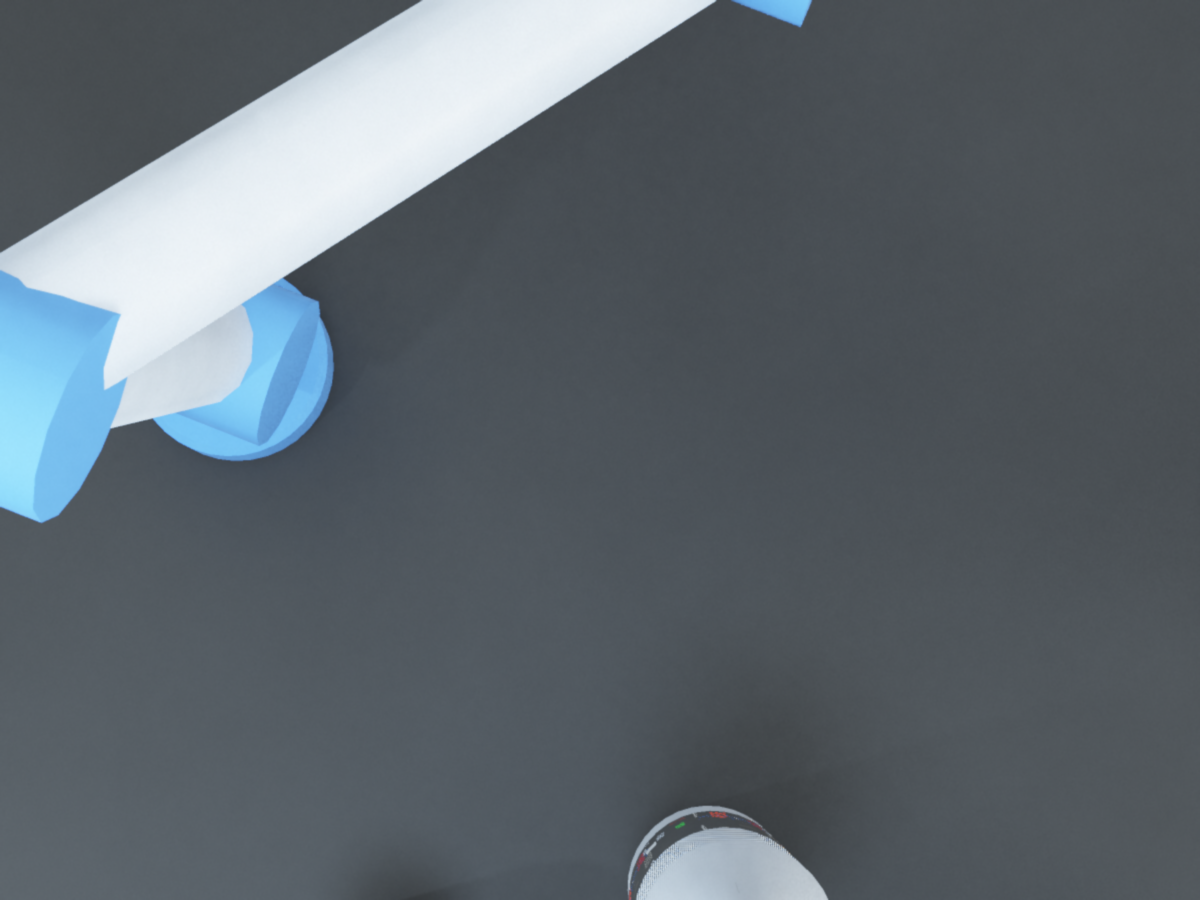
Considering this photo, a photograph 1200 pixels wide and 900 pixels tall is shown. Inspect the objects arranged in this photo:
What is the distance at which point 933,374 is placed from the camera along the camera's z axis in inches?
47.25

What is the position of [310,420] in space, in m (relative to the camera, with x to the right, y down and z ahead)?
(-0.158, -0.016, 1.179)

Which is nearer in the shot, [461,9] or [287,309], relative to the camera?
[461,9]

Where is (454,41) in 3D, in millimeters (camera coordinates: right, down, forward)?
(-55, -154, 814)

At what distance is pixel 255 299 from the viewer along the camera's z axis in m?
1.079

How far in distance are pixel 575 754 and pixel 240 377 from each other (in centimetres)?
28.5

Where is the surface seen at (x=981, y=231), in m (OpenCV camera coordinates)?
(0.214, -0.122, 1.208)

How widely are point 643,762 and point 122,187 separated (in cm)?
51.9

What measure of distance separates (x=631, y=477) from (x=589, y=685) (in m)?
0.117

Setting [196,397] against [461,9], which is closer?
[461,9]

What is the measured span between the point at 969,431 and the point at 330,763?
0.397m

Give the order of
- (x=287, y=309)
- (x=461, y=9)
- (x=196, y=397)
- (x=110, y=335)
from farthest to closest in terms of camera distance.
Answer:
(x=287, y=309) > (x=196, y=397) > (x=461, y=9) > (x=110, y=335)

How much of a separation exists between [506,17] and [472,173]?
390 millimetres

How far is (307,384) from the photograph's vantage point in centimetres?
116.3

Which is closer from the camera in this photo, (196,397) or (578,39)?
(578,39)

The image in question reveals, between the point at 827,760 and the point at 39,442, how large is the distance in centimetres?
57.8

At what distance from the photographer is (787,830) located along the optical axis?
1175 millimetres

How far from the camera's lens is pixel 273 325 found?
107.2 cm

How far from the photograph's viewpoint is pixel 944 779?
117.8 centimetres

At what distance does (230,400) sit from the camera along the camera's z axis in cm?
107.3

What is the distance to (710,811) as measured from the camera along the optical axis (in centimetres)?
113.1

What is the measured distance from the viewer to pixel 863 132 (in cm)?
121.3

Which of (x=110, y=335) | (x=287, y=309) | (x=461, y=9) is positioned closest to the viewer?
(x=110, y=335)
